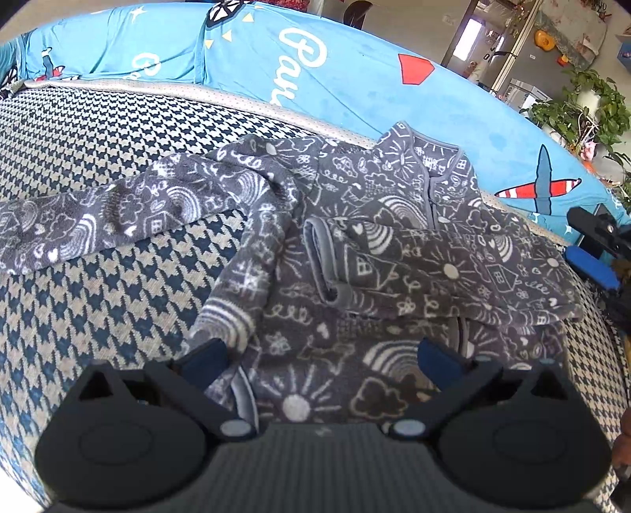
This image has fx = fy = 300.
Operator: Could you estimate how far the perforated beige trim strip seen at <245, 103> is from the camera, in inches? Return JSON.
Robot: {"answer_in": 14.9}
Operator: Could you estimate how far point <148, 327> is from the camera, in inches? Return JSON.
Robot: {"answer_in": 6.8}
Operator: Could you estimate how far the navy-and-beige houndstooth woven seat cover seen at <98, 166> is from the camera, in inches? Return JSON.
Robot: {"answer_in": 9.8}
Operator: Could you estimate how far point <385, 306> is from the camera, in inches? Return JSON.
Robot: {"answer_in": 8.4}
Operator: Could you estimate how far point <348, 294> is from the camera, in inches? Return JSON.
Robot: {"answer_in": 8.2}
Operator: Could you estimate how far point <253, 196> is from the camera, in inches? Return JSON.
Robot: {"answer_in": 9.3}
